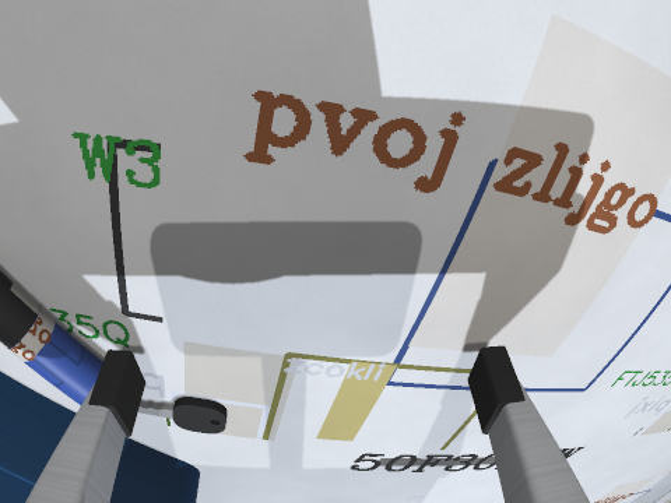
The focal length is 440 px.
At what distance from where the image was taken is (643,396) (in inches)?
7.34

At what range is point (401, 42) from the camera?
0.272 ft

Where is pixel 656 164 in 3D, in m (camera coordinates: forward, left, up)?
(0.103, -0.094, 0.025)

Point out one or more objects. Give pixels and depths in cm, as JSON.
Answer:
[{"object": "battery", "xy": [24, 327], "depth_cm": 10.9}, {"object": "tray", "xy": [9, 435], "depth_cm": 13.3}, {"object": "key", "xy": [190, 414], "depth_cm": 15.6}]

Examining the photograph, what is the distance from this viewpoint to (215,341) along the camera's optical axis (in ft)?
0.444

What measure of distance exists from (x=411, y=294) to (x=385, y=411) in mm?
65

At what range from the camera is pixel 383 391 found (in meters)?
0.157

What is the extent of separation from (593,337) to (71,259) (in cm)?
18.3

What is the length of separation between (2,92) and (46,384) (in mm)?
127

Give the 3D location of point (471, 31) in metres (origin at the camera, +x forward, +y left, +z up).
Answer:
(0.082, -0.030, 0.046)

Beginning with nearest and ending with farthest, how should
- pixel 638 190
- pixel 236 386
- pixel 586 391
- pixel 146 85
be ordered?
pixel 146 85
pixel 638 190
pixel 236 386
pixel 586 391

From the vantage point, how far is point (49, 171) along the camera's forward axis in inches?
3.69

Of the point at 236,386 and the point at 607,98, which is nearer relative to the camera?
the point at 607,98

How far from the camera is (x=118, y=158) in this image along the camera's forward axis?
0.094 m

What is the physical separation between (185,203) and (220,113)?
1.01 inches

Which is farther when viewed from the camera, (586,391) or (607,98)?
(586,391)

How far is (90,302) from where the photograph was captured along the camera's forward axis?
0.401ft

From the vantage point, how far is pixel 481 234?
0.115 metres
